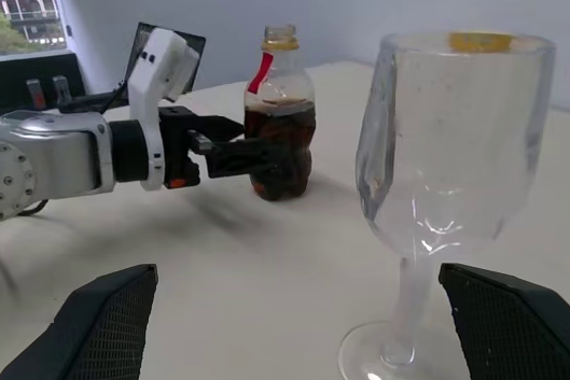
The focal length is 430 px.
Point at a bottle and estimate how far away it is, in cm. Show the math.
Pixel: (278, 96)
Edge pixels: (280, 27), (280, 197)
Span in the image = 197 - 27 = 170 px
True span ≈ 14.9 cm
Distance = focal length * true span / span in the image = 430 * 14.9 / 170 = 37.7 cm
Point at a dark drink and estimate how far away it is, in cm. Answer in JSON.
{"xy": [283, 121], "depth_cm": 37.5}
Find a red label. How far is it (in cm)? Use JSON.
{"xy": [266, 61], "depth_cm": 37.2}
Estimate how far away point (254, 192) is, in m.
0.427
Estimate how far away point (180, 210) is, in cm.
40.2
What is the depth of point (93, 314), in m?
0.071
